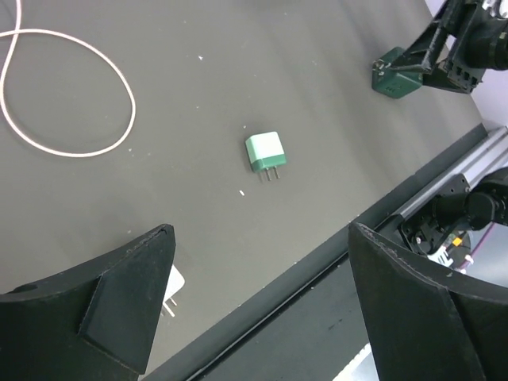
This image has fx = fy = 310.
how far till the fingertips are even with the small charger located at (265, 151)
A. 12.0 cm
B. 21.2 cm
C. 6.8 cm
B.
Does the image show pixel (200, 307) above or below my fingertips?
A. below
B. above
A.
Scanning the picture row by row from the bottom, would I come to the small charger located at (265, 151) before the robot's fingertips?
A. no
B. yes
A.
